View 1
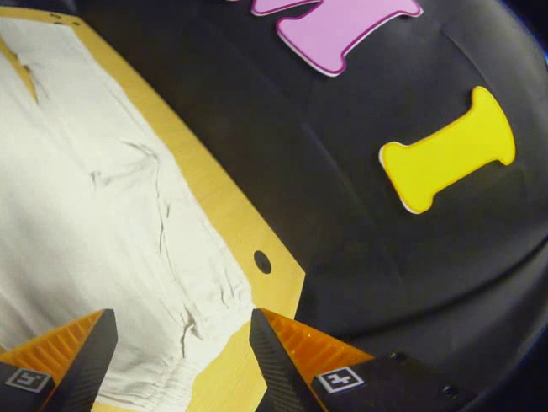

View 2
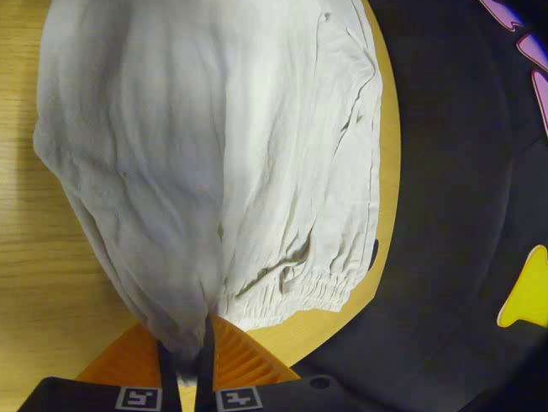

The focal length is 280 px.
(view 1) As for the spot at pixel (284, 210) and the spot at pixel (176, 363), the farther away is the spot at pixel (284, 210).
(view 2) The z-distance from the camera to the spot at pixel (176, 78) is 108 mm.
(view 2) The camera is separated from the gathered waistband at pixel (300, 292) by 223 mm.
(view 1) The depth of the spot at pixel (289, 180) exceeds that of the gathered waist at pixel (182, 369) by 330 mm.
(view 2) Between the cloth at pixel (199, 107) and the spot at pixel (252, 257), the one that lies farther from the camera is the spot at pixel (252, 257).
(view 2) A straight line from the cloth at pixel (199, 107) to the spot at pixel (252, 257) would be 109 mm long.
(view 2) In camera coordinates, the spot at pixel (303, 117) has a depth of 190 mm.
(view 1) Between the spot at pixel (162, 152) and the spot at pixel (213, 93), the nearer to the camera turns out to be the spot at pixel (162, 152).
